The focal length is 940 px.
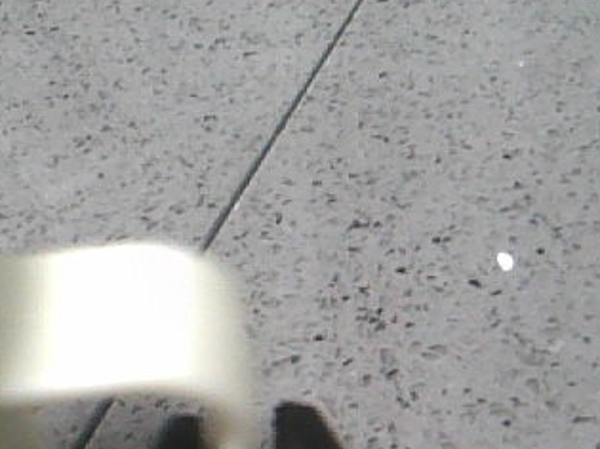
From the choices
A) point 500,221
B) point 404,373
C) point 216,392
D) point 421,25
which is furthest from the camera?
point 421,25

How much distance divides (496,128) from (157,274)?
16.1cm

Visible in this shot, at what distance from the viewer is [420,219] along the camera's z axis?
0.21 metres

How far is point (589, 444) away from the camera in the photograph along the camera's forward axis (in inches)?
6.80

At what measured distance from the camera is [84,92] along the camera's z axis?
25.4 centimetres

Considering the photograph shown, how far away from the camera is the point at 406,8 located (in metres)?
0.28

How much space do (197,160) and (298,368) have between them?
0.224ft

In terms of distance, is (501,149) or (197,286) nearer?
(197,286)

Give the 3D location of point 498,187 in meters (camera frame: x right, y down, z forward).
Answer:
(0.046, -0.009, 0.221)

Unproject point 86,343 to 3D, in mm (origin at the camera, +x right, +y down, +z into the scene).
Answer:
(-19, 11, 84)

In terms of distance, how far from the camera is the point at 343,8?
0.909 ft

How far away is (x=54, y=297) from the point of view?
0.09 meters

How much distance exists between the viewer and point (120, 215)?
0.719ft

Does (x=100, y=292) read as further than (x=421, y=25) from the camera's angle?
No

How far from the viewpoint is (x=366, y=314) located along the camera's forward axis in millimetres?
195

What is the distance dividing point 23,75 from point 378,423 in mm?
147

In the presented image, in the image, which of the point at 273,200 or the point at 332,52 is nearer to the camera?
the point at 273,200

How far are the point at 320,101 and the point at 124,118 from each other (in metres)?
0.05

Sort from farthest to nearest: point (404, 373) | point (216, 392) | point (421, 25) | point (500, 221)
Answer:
point (421, 25) > point (500, 221) > point (404, 373) > point (216, 392)

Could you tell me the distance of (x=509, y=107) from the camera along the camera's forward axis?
24.1 cm

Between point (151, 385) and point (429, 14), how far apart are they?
0.21 meters

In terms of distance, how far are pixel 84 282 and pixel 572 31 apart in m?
0.21

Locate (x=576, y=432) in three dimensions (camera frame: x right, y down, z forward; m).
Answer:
(0.050, 0.038, 0.174)
